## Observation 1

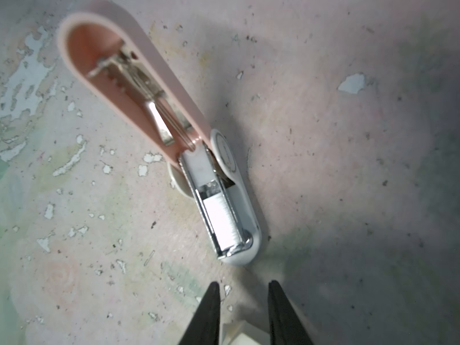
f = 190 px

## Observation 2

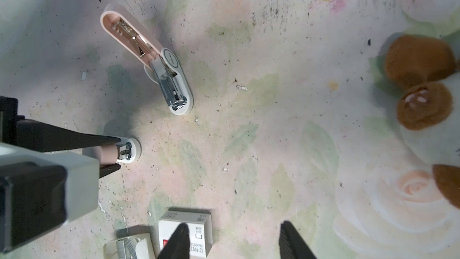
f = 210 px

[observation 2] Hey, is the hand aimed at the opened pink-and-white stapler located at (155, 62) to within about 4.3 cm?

Nope

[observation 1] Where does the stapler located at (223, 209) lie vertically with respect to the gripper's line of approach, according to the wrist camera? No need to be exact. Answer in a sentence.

On the wrist cam picture, the stapler located at (223, 209) is away from where the fingers aim, vertically, by 3 cm up.

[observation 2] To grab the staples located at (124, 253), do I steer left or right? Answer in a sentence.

To reach the staples located at (124, 253), the hand has to go left.

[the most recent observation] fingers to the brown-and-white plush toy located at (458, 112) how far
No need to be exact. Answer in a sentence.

The distance separating the brown-and-white plush toy located at (458, 112) from the fingertips is 15 cm.

